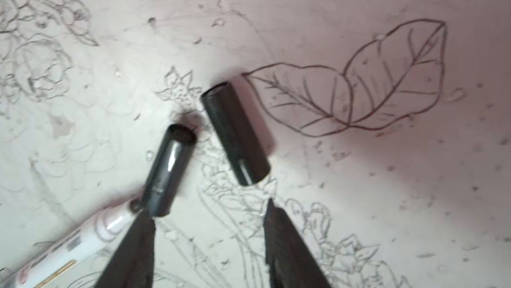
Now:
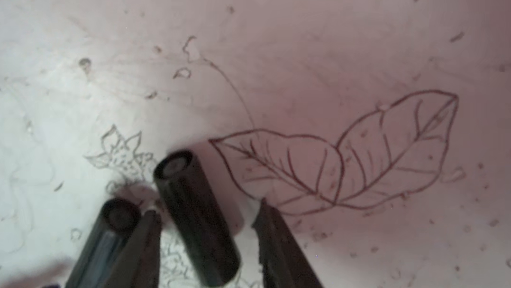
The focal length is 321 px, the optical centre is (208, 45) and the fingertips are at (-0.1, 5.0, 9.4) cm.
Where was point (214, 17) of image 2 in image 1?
out of view
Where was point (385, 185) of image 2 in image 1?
[391, 107]
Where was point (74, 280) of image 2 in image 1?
[148, 183]
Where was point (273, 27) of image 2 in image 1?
out of view
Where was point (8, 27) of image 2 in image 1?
[103, 0]
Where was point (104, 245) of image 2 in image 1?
[169, 152]
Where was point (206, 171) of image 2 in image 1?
[241, 100]
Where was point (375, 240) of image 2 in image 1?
[390, 159]
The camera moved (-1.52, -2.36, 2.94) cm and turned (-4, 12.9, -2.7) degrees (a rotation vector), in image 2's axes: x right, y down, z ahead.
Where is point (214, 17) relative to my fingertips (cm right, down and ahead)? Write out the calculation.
Same point in image 1: out of view, so can't triangulate
Estimated depth ≈ 8.2 cm
Right of the camera = (x - centre x) × depth / focal length = (214 - 208) × 8.2 / 321 = 0.2 cm
Down from the camera = (y - centre y) × depth / focal length = (17 - 45) × 8.2 / 321 = -0.7 cm
Offset = (right, down, depth) - fingertips = (0.2, -0.7, 8.2) - (-0.1, 5.0, 9.4) = (0.3, -5.7, -1.2) cm
Would the fingertips close on that exact spot? no
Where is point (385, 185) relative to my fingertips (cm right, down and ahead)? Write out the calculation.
Same point in image 1: (391, 107)
Lens distortion: small
With the camera's turn undone = (391, 107) rotated by (4, -12.9, 2.7) degrees = (301, 85)
Shift in y = 85 - 185 = -100 px
Pixels from centre = 85 - 45 = 40 px
Depth = (focal length × move down - pixels from centre × move ahead) / shift = (321 × (-2.36) - 40 × 2.94) / (-100) = (-757.56 - 117.6) / (-100) = -875.16 / (-100) = 8.8 cm
Right of the camera ≈ 4.9 cm
Down from the camera ≈ 3.6 cm
Offset = (right, down, depth) - fingertips = (4.9, 3.6, 8.8) - (-0.1, 5.0, 9.4) = (5.0, -1.4, -0.6) cm
Would the fingertips close on that exact spot? maybe
